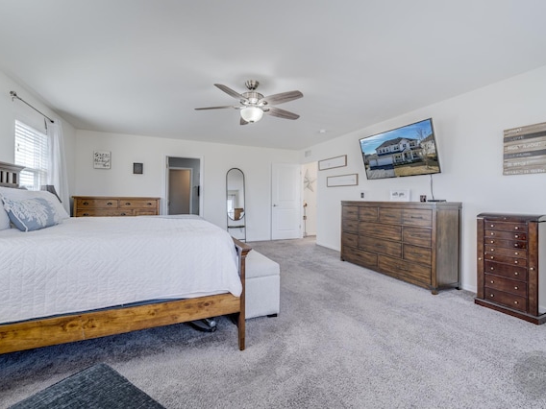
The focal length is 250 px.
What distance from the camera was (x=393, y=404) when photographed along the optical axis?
1.37 metres

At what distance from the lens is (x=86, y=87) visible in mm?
2988

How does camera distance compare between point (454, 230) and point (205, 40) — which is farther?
point (454, 230)

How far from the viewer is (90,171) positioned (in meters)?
4.92

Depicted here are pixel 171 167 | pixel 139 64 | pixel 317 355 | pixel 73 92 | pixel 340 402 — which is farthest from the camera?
pixel 171 167

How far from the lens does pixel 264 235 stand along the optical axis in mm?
6508

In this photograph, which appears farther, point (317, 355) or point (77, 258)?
point (317, 355)

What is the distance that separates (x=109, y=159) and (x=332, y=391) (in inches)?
216

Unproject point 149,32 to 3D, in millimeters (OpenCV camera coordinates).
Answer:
(-991, -1380, 1996)

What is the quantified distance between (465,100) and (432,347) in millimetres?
2938

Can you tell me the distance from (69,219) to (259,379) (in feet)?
8.75

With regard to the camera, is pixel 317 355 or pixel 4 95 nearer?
pixel 317 355

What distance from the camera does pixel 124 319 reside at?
5.06 feet

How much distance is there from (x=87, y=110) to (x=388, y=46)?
4.11m

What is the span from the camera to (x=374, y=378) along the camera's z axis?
1.56 metres

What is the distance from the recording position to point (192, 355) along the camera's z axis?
1744 mm

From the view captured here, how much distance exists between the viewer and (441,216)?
121 inches

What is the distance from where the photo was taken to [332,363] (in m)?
1.69

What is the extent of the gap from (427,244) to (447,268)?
39 centimetres

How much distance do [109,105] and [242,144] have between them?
3.00 metres

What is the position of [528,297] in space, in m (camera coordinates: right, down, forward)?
(2.31, 0.84, 2.37)

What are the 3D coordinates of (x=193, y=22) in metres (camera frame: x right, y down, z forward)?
(-0.60, -1.37, 1.89)

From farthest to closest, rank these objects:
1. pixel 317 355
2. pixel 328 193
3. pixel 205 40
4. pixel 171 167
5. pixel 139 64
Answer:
pixel 171 167, pixel 328 193, pixel 139 64, pixel 205 40, pixel 317 355
